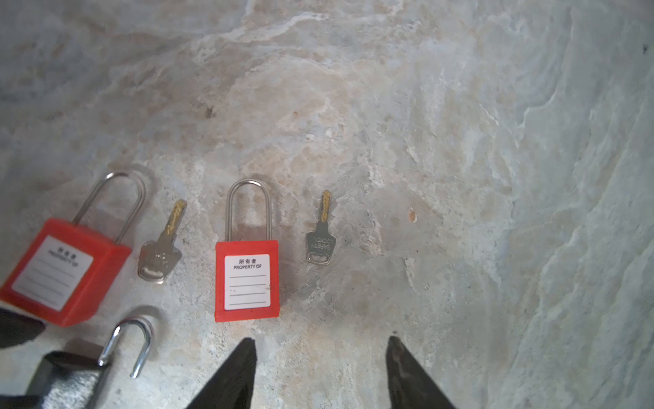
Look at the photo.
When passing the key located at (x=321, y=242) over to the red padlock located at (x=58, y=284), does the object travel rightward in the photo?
No.
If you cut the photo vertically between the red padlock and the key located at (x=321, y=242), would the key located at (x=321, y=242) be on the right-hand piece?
Yes.
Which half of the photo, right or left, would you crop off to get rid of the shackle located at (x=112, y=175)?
Left.
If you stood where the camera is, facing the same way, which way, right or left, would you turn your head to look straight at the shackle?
Left.
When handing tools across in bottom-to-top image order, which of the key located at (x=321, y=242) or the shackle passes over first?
The key.
